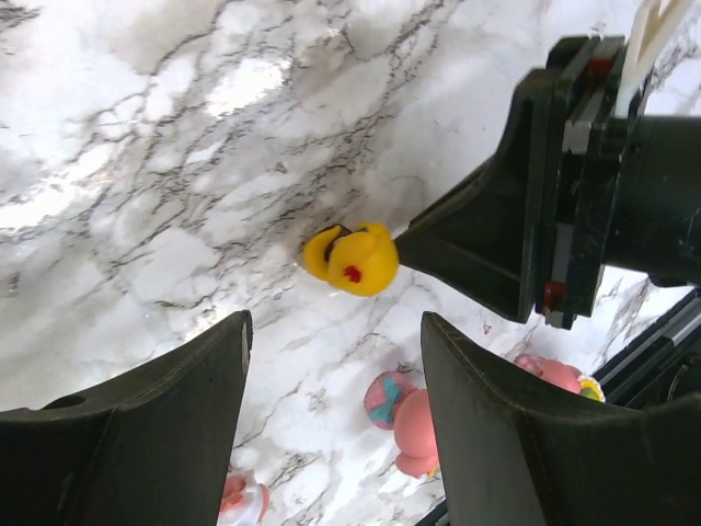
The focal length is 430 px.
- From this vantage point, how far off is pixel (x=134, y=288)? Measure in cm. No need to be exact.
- Somewhere near 21 centimetres.
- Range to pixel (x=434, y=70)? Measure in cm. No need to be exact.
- Roughly 25 centimetres from the viewpoint.
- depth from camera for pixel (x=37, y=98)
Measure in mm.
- Depth: 181 millimetres.
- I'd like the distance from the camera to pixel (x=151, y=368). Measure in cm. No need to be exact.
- 10 centimetres from the camera.
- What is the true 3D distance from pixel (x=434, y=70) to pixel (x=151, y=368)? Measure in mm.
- Looks like 227 millimetres.
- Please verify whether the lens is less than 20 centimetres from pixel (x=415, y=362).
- No
